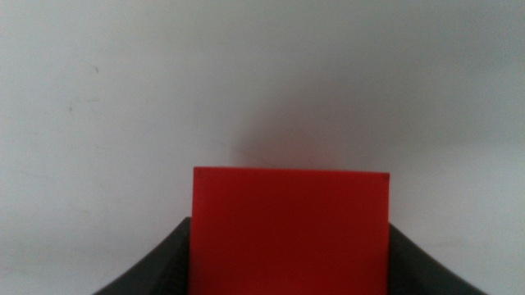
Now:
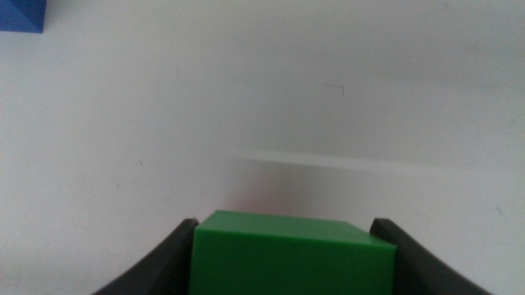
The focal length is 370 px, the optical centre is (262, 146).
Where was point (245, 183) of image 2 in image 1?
[260, 87]
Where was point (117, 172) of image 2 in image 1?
[68, 93]
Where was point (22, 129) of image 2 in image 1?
out of view
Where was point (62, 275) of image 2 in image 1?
[28, 242]
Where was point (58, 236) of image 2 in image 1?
[11, 191]
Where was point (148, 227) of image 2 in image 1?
[126, 169]
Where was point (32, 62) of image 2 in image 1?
out of view
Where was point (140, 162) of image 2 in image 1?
[97, 74]
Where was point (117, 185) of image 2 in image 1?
[72, 113]
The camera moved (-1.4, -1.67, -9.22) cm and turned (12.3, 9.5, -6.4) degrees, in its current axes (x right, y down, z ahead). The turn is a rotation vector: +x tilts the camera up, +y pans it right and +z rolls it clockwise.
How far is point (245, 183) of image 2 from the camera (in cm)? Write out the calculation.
Match in image 1: (260, 87)
Lens distortion: small
With the camera's turn undone = (260, 87) rotated by (-12.3, -9.5, 6.4) degrees = (200, 163)
Disparity in x = 200 − 245 = -45 px
Pixels from centre = 200 − 262 = -62 px
Depth = (focal length × move right − pixels from centre × move ahead) / disparity = (370 × (-1.4) − (-62) × (-9.22)) / (-45) = (-518 − 571.64) / (-45) = -1089.64 / (-45) = 24.2 cm
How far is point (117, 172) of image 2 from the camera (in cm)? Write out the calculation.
Match in image 1: (68, 93)
Lens distortion: small
With the camera's turn undone = (68, 93) rotated by (-12.3, -9.5, 6.4) degrees = (-11, 145)
Disparity in x = -11 − 117 = -128 px
Pixels from centre = -11 − 262 = -273 px
Depth = (focal length × move right − pixels from centre × move ahead) / disparity = (370 × (-1.4) − (-273) × (-9.22)) / (-128) = (-518 − 2517.06) / (-128) = -3035.06 / (-128) = 23.7 cm
